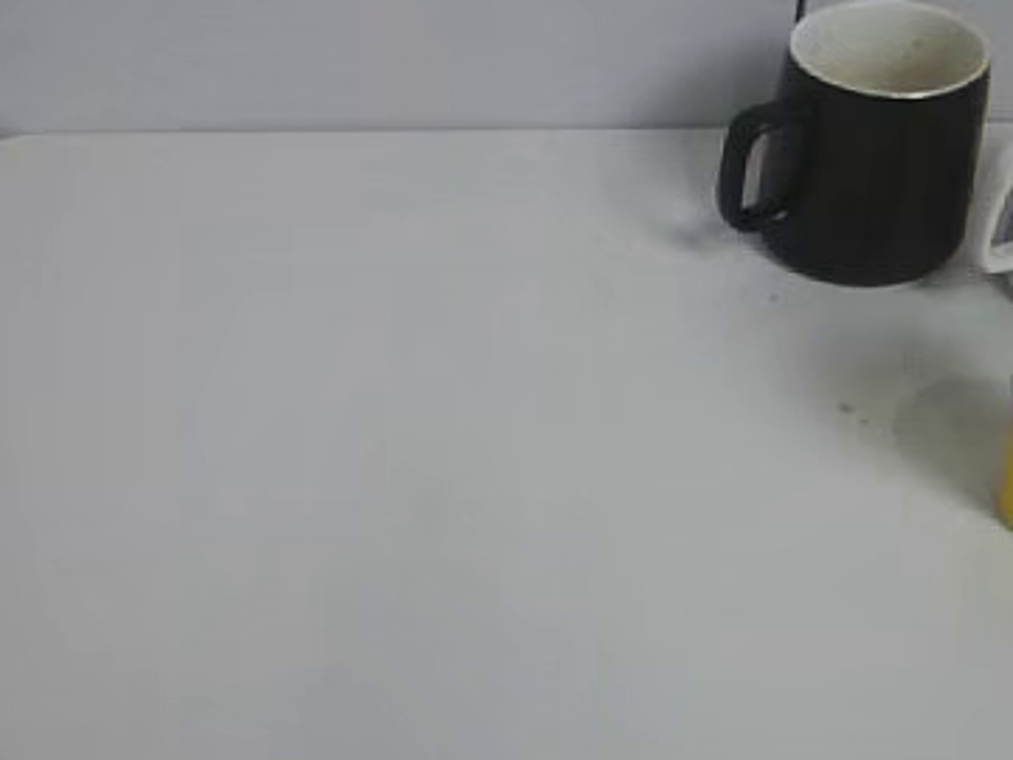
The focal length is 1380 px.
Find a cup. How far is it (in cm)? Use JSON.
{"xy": [873, 122], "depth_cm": 54.5}
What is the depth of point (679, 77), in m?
0.669
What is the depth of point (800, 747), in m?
0.420
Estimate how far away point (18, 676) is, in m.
0.444
